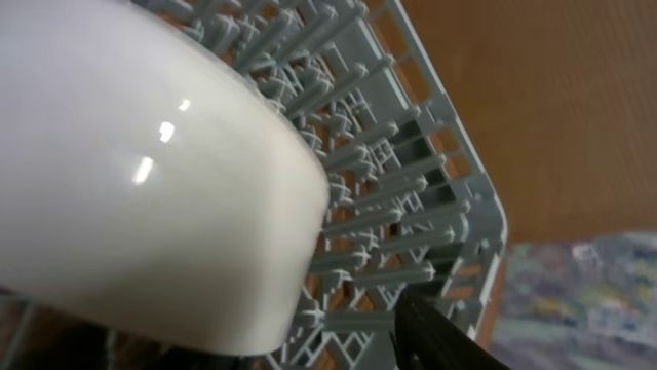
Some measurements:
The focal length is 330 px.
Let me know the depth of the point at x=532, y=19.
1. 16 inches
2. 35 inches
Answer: 1
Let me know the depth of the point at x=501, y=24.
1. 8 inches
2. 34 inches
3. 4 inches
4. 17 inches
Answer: 4
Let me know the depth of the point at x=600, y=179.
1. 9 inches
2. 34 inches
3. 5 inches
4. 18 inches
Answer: 4
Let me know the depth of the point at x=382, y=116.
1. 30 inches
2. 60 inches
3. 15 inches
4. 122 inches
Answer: 3
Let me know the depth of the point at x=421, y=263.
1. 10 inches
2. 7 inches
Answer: 1
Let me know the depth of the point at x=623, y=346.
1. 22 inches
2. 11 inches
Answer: 1
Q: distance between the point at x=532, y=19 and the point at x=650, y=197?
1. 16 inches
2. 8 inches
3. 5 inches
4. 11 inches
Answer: 4
